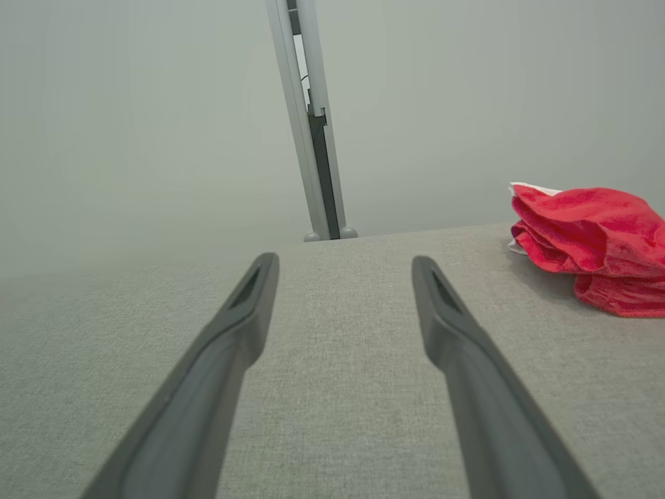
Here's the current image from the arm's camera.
For the spot at pixel (370, 240) versus the spot at pixel (19, 247), closer to the camera is the spot at pixel (370, 240).
For the spot at pixel (413, 471) versus the spot at pixel (580, 146), closer to the camera is the spot at pixel (413, 471).
The camera depth at the spot at pixel (546, 163) is 646mm.
The spot at pixel (252, 218) has a depth from the camera of 764mm.
